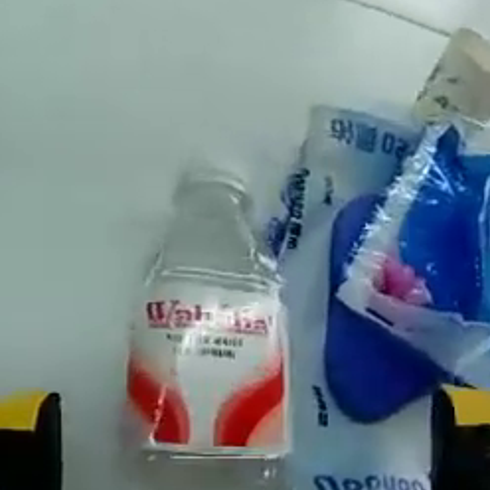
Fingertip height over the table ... 42 millimetres.
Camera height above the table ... 168 millimetres.
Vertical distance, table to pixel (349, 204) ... 23 millimetres.
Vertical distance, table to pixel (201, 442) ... 57 millimetres.
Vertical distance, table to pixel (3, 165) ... 0 millimetres.
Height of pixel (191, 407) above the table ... 57 millimetres.
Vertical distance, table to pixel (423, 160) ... 42 millimetres.
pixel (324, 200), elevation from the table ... 20 millimetres.
